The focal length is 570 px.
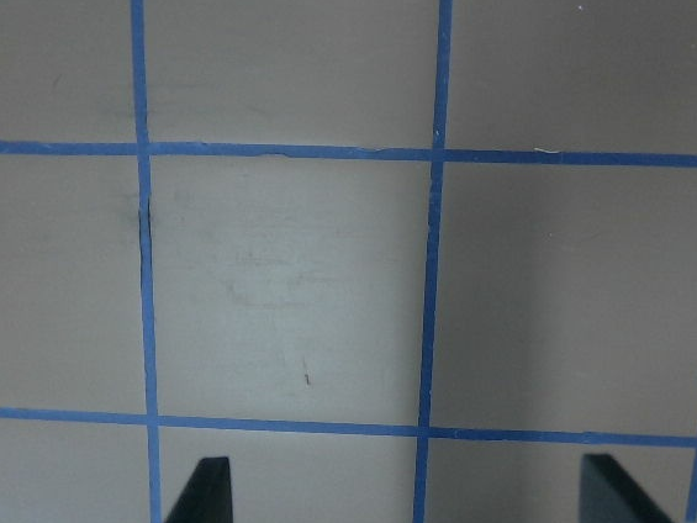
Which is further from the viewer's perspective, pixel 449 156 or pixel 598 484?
pixel 449 156

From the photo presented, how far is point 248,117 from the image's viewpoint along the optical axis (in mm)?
460

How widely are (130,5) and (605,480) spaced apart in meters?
0.47

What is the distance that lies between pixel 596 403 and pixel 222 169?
0.37 meters

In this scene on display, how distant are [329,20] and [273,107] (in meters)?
0.08

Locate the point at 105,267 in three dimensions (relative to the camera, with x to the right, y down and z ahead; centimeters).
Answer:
(-20.6, 0.5, 48.9)

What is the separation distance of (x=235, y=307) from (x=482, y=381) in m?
0.22

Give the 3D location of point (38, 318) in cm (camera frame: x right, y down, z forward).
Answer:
(-26.9, 5.0, 50.0)

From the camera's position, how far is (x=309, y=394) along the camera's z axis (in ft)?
1.63

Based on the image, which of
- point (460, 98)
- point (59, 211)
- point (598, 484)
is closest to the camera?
point (598, 484)

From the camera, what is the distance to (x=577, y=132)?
447 mm

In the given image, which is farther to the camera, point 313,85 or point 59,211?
point 59,211

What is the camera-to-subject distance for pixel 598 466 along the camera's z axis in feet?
0.44

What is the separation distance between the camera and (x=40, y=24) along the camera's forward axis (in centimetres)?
45.7

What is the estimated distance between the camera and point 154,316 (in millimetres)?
494

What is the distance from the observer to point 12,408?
517mm

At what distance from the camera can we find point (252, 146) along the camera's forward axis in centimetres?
46.4

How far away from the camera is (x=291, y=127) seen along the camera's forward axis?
0.46 metres

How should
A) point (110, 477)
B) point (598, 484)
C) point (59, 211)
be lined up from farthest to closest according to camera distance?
point (110, 477), point (59, 211), point (598, 484)

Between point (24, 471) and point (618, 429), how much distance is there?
1.752 feet

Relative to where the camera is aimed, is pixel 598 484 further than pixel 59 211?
No

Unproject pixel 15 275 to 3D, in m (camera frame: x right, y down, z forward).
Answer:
(-0.286, 0.012, 0.495)

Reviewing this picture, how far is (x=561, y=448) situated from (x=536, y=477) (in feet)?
0.12
